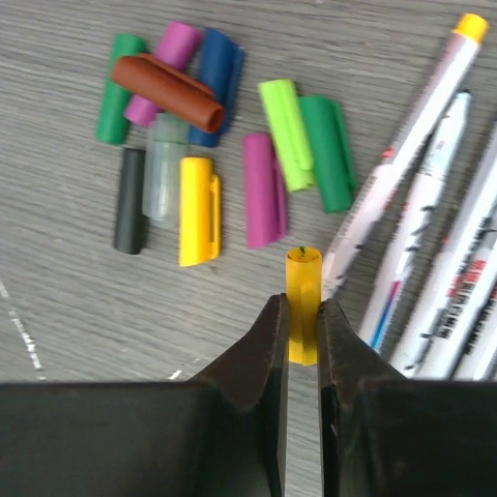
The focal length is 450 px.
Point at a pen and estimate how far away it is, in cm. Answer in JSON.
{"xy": [464, 44], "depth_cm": 14.1}
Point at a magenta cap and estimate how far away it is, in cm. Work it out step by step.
Pixel: (263, 180)
Edge pixels: (262, 132), (267, 243)
Size in the image = √((267 - 262)² + (243 - 132)²) = 111 px
True size ≈ 4.0 cm
Distance from the camera = focal length · true size / size in the image = 450 · 4.0 / 111 = 16.2 cm
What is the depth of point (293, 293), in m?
0.130
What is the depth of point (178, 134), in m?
0.169
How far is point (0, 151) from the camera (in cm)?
19.8
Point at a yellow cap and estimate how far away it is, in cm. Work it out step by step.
Pixel: (199, 181)
Edge pixels: (199, 157), (199, 263)
Size in the image = 263 - 157 = 106 px
True size ≈ 4.0 cm
Distance from the camera = focal length · true size / size in the image = 450 · 4.0 / 106 = 17.0 cm
